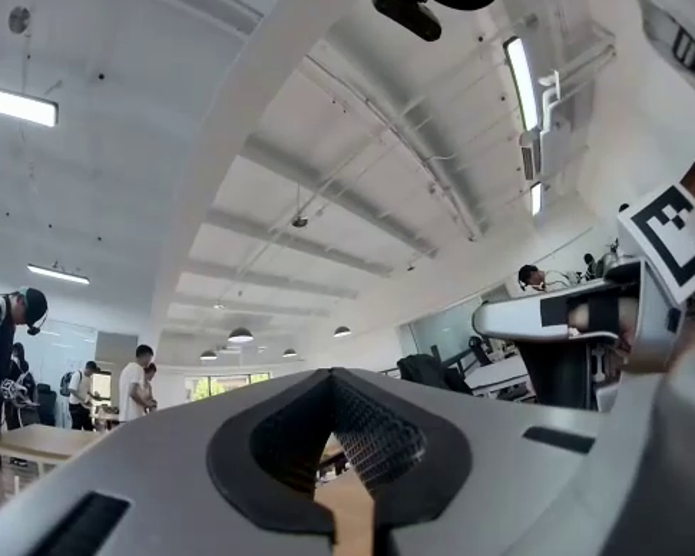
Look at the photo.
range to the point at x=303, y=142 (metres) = 2.32
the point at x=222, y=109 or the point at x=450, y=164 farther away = point at x=450, y=164
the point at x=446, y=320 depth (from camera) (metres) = 6.23
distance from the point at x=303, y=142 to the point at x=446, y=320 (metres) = 6.02
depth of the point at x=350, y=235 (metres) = 4.53
